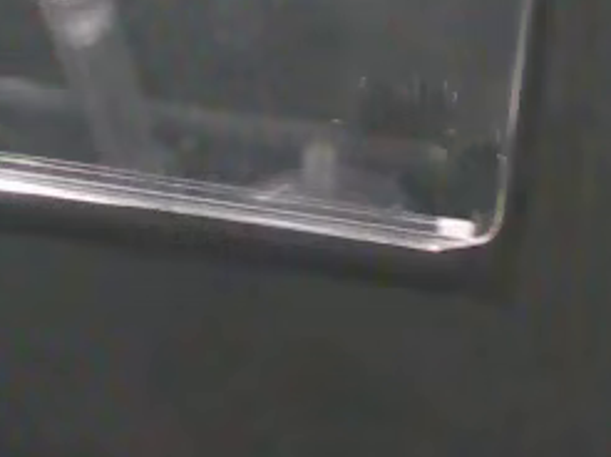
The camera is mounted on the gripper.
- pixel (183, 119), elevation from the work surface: 0 mm
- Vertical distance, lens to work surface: 303 mm
